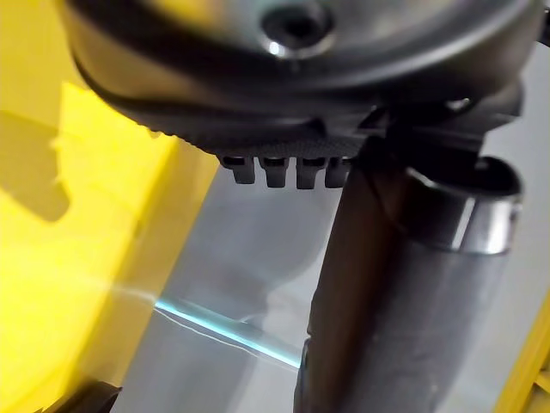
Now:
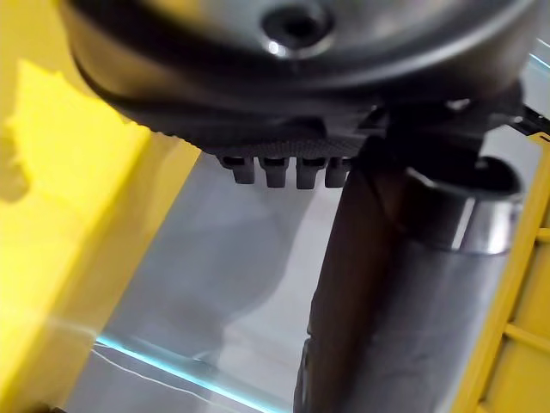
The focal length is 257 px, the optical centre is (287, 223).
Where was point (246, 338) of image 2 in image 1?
[288, 304]
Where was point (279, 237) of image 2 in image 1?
[319, 206]
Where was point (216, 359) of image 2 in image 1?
[262, 322]
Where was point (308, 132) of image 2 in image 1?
on the gripper
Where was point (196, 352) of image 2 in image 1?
[242, 315]
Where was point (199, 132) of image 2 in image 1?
on the gripper
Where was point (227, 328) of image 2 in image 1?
[270, 294]
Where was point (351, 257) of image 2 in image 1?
on the gripper
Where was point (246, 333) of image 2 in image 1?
[288, 299]
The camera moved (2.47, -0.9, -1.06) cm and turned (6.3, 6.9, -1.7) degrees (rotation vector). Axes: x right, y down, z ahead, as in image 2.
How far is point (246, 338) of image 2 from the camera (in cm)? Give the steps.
Same point in image 1: (288, 304)
Lens distortion: small
Corrected for the turn = (288, 304) rotated by (-6.3, -6.9, 1.7) degrees = (253, 337)
Shift in x = 253 - 246 = 7 px, too small to triangulate
Depth ≈ 77.8 cm
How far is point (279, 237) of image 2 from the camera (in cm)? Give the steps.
Same point in image 1: (319, 206)
Lens distortion: small
Corrected for the turn = (319, 206) rotated by (-6.3, -6.9, 1.7) degrees = (288, 235)
Shift in x = 288 - 279 = 9 px, too small to triangulate
Depth ≈ 78.2 cm
